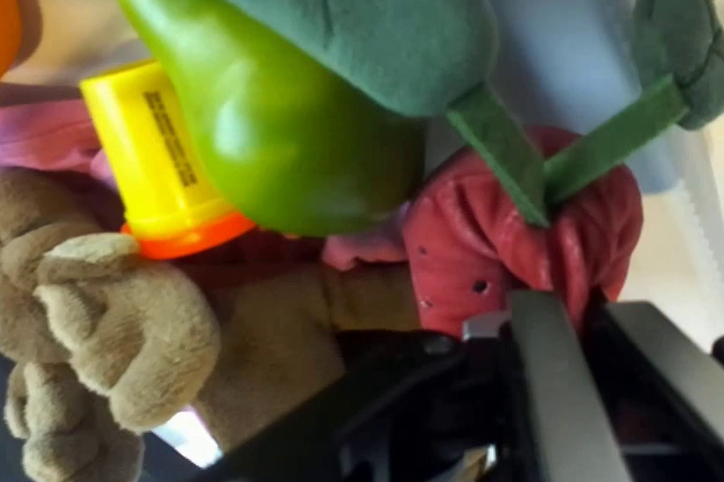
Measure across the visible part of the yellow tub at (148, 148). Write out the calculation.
Actual span: about 5.8 cm
Edge pixels: (99, 75), (203, 251)
Span in the image = sqrt((203 - 99)^2 + (251 - 75)^2) = 204 px
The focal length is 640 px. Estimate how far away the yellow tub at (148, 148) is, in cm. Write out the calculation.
Depth = focal length * actual span / span in the image = 640 * 5.8 / 204 = 18.2 cm
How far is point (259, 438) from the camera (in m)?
0.09
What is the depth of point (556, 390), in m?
0.10
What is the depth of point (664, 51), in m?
0.14
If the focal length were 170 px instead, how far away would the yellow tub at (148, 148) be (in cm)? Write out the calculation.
Depth = focal length * actual span / span in the image = 170 * 5.8 / 204 = 4.8 cm
